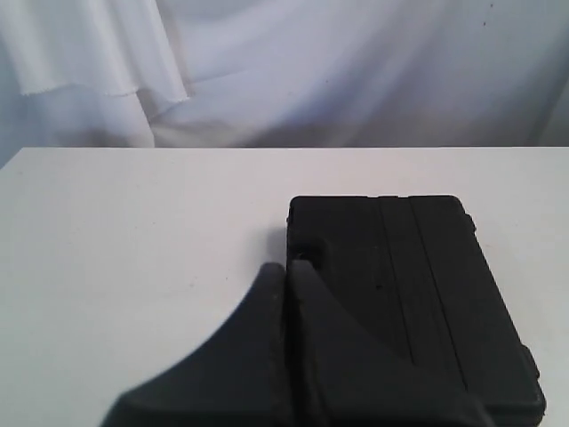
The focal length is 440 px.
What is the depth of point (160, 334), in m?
0.48
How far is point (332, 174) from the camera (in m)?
0.68
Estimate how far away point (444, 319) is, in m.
0.41
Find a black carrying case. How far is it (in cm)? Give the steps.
Position in the image: (400, 260)
Endpoints: (334, 197), (538, 374)
Apparent size = √((538 - 334)² + (374 - 197)²) = 270 px
True size ≈ 27.6 cm
Distance from the camera = focal length × true size / apparent size = 440 × 27.6 / 270 = 45.0 cm
